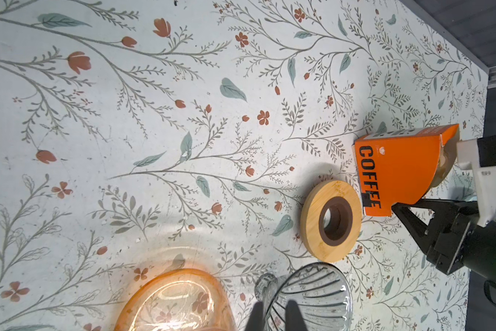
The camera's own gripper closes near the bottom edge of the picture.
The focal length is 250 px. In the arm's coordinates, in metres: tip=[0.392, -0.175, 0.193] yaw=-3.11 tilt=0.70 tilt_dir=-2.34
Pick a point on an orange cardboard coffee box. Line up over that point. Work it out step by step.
Orange cardboard coffee box: pixel (398, 166)
Spot straight below the gripper: (176, 229)
Error right in the picture ≈ 0.262 m
Error up in the picture ≈ 0.059 m
Picture right, in the arm's axes = (cos(yaw), sin(yaw)) = (cos(-3.11), sin(-3.11)) = (-1.000, -0.032)
Picture up, in the arm's axes = (-sin(yaw), cos(yaw)) = (0.032, -1.000)
Move = error right × picture right + error up × picture up = 0.262 × (-1.000, -0.032) + 0.059 × (0.032, -1.000) = (-0.260, -0.067) m
New position = tip + move = (0.392, -0.175) + (-0.260, -0.067) = (0.132, -0.242) m
Length of the move = √((-0.260)² + (-0.067)²) = 0.268 m
Lined up before moving (within 0.02 m)? 0.268 ≥ 0.02, so no
